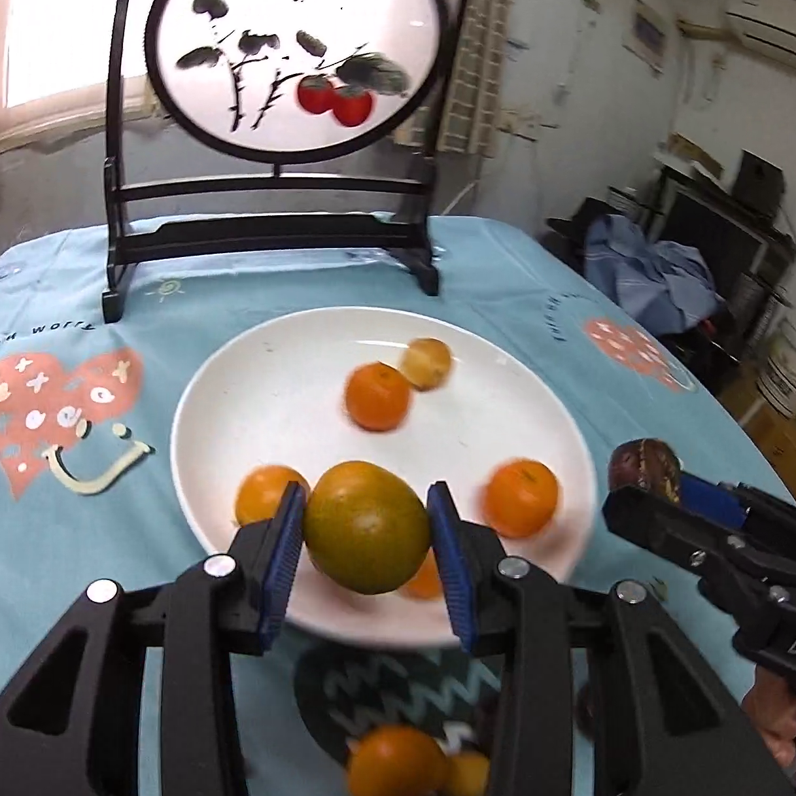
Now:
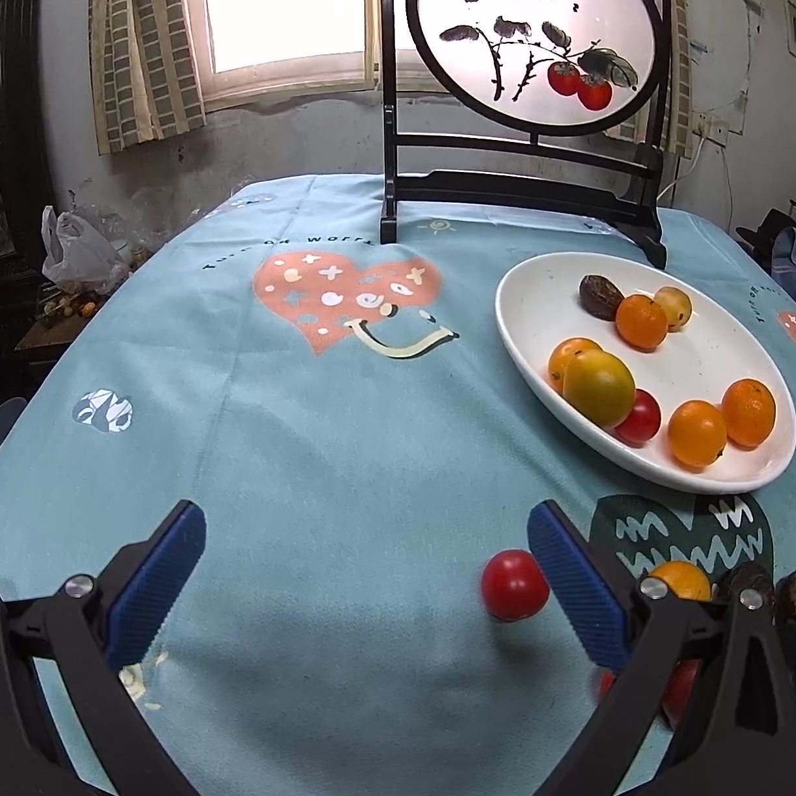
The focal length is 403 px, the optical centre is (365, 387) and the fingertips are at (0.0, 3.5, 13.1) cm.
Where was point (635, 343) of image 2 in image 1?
[368, 424]
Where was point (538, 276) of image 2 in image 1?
[251, 354]
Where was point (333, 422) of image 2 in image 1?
[31, 584]
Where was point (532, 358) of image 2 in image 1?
[223, 477]
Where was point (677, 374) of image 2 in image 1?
[428, 451]
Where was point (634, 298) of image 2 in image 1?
[365, 371]
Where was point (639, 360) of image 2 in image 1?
[373, 446]
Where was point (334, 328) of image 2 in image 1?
[32, 461]
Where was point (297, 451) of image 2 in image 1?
[5, 621]
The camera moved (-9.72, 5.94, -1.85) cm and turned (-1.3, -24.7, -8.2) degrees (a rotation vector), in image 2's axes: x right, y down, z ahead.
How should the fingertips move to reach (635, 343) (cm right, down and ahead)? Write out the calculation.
In image 1: (368, 424)
Lens distortion: too large to triangulate
Estimated depth ≈ 25.2 cm
Right of the camera ≈ 20.3 cm
Down from the camera ≈ -3.4 cm
From the fingertips = (right, down, depth) - fingertips = (20.3, -3.4, 25.2) - (0.0, 3.5, 13.1) = (20.3, -6.9, 12.1) cm
Is that point where the fingertips would close? no
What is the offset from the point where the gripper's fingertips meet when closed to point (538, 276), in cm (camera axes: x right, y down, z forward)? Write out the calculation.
In image 1: (251, 354)
Lens distortion: too large to triangulate
Estimated depth ≈ 30.2 cm
Right of the camera ≈ 14.3 cm
Down from the camera ≈ -9.2 cm
From the fingertips = (right, down, depth) - fingertips = (14.3, -9.2, 30.2) - (0.0, 3.5, 13.1) = (14.3, -12.7, 17.1) cm
Is that point where the fingertips would close? no
